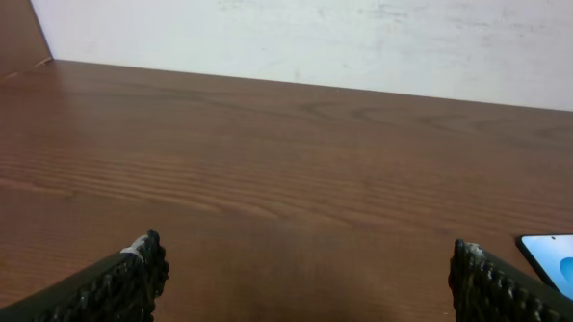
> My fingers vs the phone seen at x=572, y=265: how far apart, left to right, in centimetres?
I'd say 24.2 cm to the right.
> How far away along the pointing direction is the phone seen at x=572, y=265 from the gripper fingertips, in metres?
Around 0.139 m forward.
